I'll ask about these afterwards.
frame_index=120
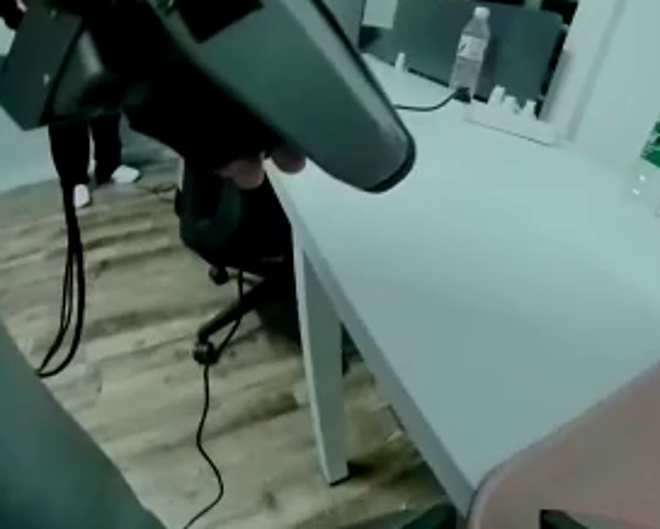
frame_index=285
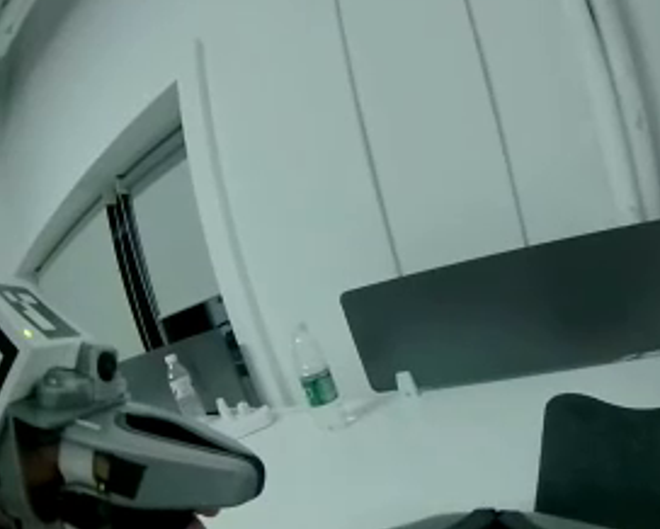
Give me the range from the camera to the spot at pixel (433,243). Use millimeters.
814 mm
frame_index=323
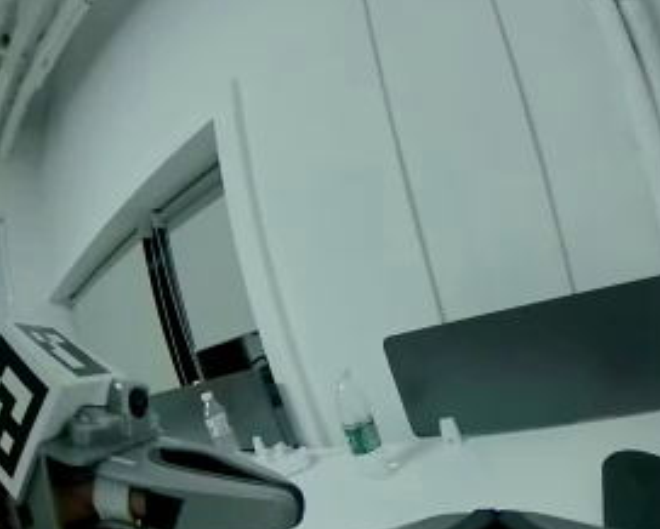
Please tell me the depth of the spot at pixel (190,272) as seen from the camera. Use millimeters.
1723 mm
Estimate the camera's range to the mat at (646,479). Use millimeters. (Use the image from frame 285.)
220 mm
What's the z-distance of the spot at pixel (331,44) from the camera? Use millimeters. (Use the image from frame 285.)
913 mm
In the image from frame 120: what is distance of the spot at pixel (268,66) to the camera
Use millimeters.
98 mm
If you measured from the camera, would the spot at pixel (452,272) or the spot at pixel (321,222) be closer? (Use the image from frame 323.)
the spot at pixel (452,272)
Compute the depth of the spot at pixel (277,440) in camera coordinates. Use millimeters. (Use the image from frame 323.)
1051 mm
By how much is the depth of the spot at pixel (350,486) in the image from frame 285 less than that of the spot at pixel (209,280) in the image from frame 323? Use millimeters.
1139 mm
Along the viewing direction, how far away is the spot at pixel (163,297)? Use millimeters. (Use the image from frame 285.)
1731 mm
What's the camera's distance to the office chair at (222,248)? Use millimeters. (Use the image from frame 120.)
935 mm
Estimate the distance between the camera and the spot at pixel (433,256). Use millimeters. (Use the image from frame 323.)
816 mm
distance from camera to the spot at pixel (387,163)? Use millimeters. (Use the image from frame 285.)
858 mm
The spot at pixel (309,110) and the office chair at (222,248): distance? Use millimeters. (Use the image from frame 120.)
867 mm
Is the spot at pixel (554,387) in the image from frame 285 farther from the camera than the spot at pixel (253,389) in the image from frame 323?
nope
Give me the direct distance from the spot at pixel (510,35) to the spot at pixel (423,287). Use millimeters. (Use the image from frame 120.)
855 mm
